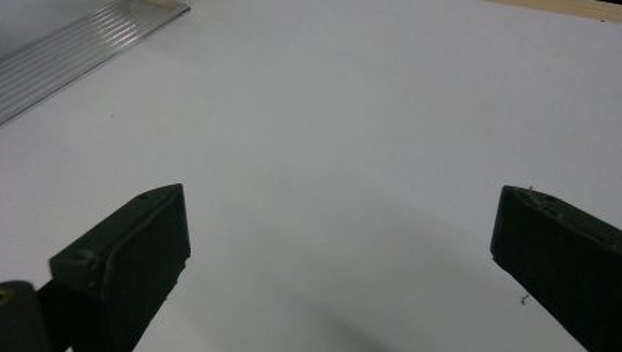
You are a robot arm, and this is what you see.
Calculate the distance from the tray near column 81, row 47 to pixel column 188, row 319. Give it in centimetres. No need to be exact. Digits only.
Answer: 29
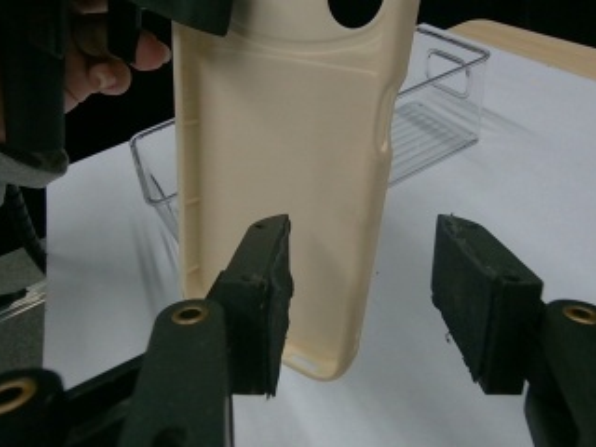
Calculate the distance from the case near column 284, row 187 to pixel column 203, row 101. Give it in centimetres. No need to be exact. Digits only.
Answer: 4
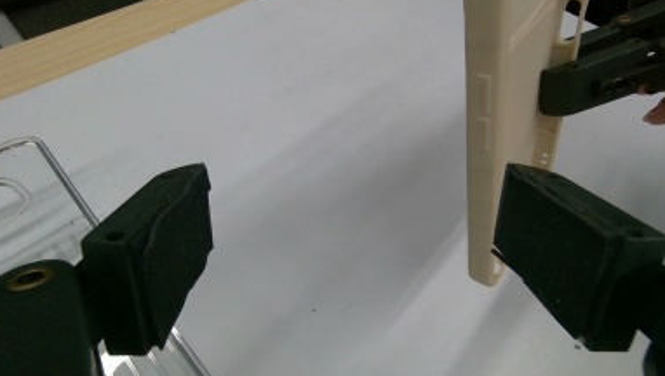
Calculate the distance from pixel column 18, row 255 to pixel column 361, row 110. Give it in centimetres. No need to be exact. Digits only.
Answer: 26
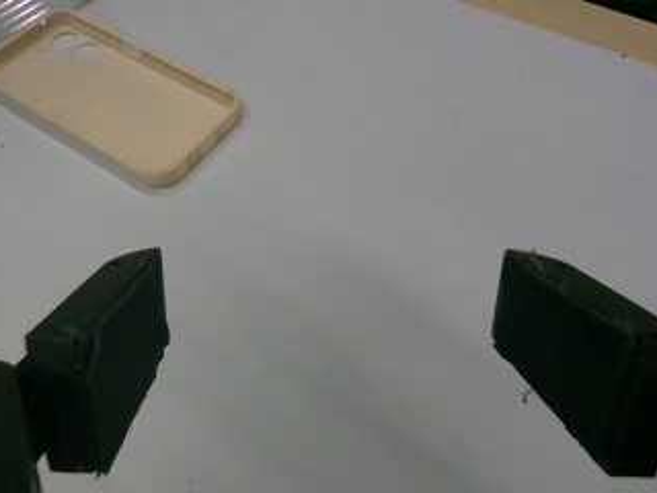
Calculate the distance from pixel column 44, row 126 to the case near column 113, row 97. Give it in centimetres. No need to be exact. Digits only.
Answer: 5
